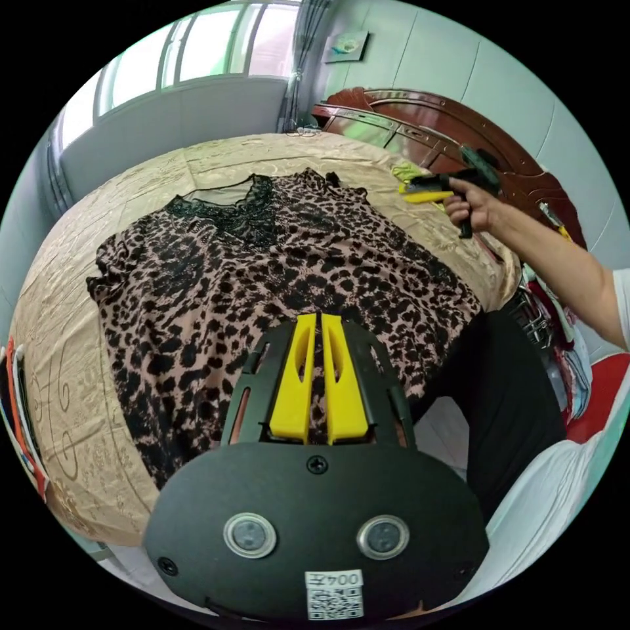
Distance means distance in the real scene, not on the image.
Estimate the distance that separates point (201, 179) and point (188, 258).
The straight-line distance between point (201, 179) and point (188, 258) is 19.1 in.

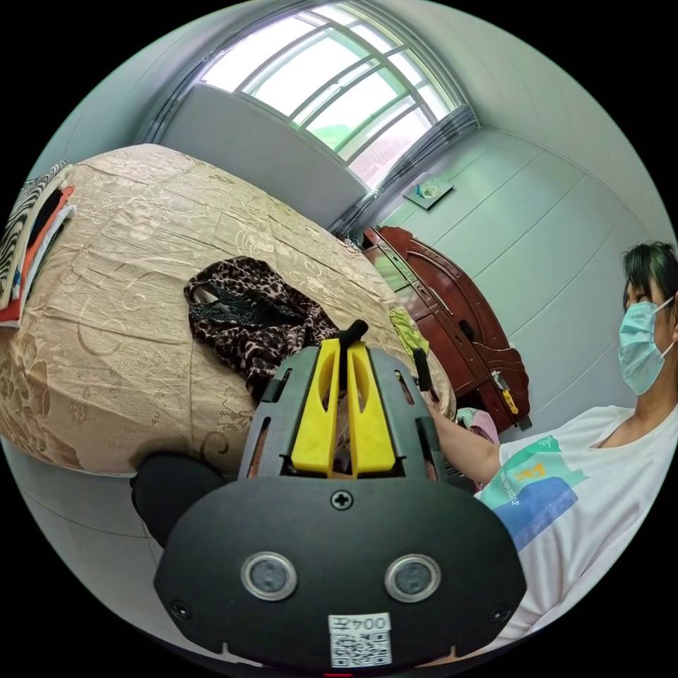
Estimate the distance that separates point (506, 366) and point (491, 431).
The straight-line distance between point (506, 366) and point (491, 431) is 22.8 in.

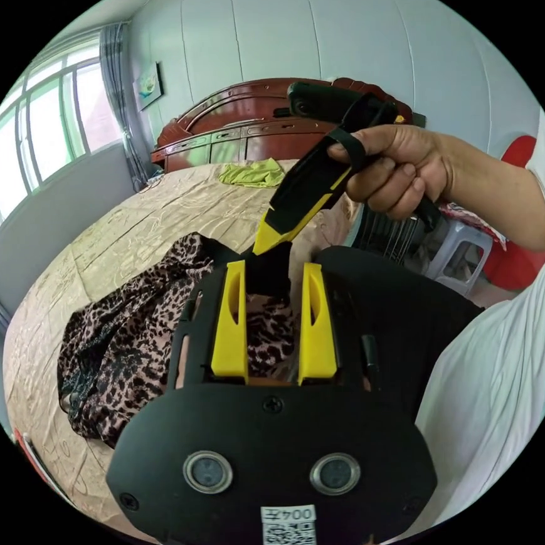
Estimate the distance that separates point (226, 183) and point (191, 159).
The straight-line distance between point (226, 183) and point (191, 159) is 31.0 in.

